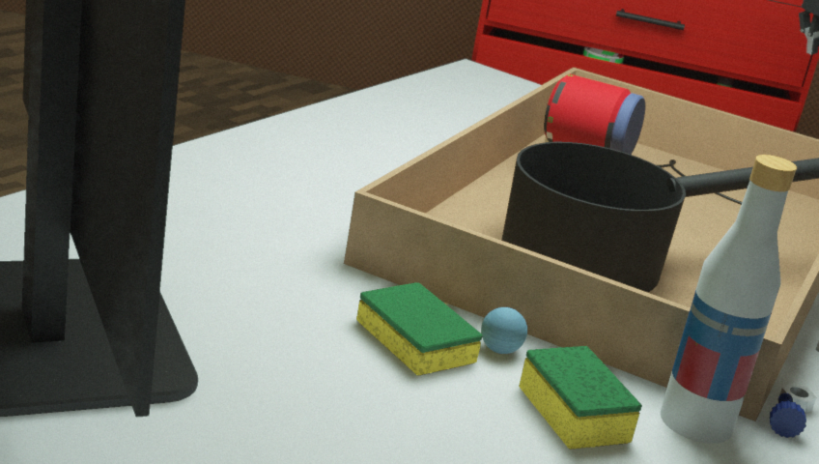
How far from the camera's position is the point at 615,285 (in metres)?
1.038

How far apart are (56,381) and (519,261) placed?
407mm

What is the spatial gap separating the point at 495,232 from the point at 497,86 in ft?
1.717

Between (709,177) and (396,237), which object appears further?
(709,177)

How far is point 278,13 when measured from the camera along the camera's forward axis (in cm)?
378.2

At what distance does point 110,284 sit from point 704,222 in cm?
81.9

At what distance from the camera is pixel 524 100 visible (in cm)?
146.9

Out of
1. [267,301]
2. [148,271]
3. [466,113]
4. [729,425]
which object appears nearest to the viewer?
[148,271]

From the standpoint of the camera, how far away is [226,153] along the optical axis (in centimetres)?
136.1

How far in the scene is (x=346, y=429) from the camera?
2.987ft

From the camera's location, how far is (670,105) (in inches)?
62.24

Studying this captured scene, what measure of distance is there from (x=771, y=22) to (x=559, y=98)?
983 millimetres

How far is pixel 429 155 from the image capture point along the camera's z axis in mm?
1247

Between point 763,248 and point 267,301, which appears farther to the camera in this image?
point 267,301

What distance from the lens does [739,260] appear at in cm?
91.9

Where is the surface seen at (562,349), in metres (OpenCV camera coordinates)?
(0.126, 0.096, 1.001)

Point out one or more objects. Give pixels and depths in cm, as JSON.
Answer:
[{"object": "bolt", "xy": [787, 417], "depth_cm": 99.5}, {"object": "nut", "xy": [801, 395], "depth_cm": 105.6}]

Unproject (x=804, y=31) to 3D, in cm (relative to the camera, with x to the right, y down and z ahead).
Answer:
(56.3, -28.5, 173.8)
